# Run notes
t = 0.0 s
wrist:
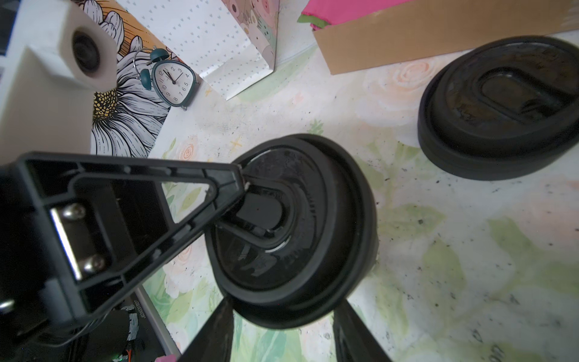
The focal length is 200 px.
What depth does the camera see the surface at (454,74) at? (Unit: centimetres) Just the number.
14.5
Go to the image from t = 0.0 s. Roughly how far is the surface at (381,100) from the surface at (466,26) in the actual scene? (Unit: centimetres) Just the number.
7.6
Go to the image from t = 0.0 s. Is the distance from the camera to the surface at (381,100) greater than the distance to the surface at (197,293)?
No
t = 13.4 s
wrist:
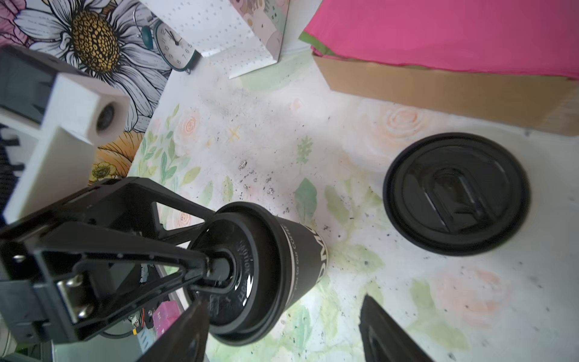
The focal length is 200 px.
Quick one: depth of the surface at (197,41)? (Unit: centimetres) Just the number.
29.4
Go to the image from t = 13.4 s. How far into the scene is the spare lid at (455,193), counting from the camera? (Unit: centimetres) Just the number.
14.7
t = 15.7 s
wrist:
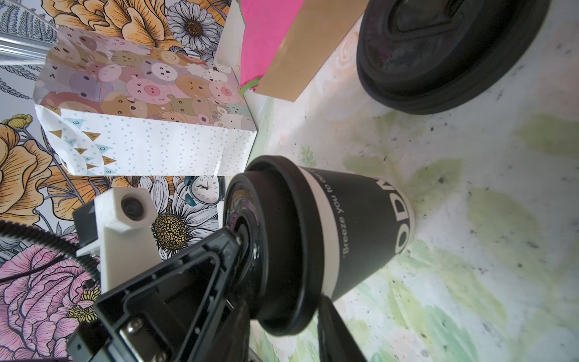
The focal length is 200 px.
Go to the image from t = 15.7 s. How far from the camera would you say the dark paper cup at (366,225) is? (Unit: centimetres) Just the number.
10.6
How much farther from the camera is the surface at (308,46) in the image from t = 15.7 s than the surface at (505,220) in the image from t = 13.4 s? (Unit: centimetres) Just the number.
6.8
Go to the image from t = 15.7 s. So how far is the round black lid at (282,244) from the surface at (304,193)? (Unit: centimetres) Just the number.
2.2
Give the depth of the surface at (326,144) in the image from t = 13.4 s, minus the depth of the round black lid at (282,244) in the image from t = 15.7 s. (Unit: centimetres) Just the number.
16.4
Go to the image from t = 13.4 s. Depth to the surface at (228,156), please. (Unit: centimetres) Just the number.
34.2
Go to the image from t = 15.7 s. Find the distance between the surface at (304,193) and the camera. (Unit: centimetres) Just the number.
8.9
